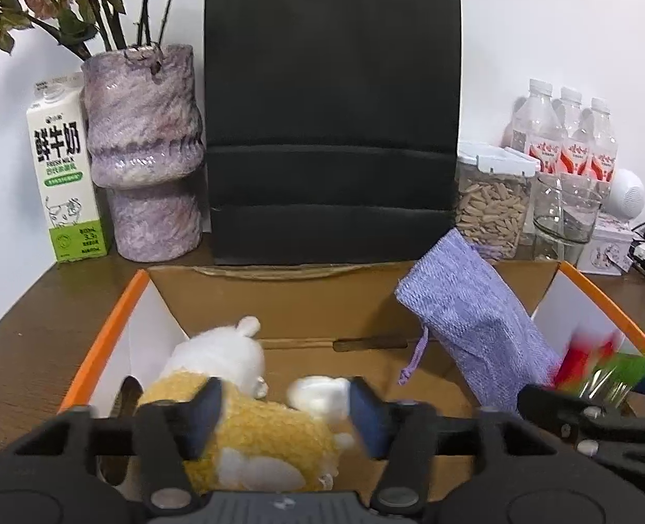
Query: Tell me if the surface at (174,96) is beyond 280 millimetres from the camera. Reply YES or NO.
Result: YES.
Query: Camera distance of the surface at (4,103)? No need to be exact. Write numbers in words.
Result: Four hundred six millimetres.
Query: Say the depth of the surface at (285,373). No need to be exact. Write numbers in words.
Result: Two hundred sixty-three millimetres.
Query: Which is further off, the surface at (271,175) or the surface at (232,447)?
Result: The surface at (271,175).
Query: I'd like the distance from the camera to the surface at (183,211). No need to be exact. Write numbers in words.
Result: Four hundred nineteen millimetres.
Query: I want to know how far the surface at (143,182) is from the camera. No need to be exact. Write numbers in words.
Result: Three hundred sixty millimetres.
